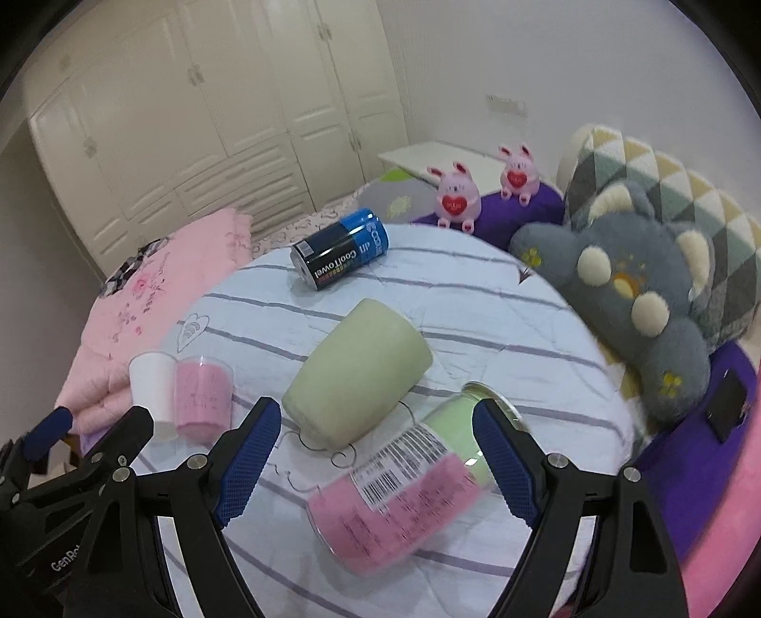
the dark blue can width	2.4 in
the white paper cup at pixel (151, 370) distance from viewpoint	9.7 in
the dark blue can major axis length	4.5 in
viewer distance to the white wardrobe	45.6 in
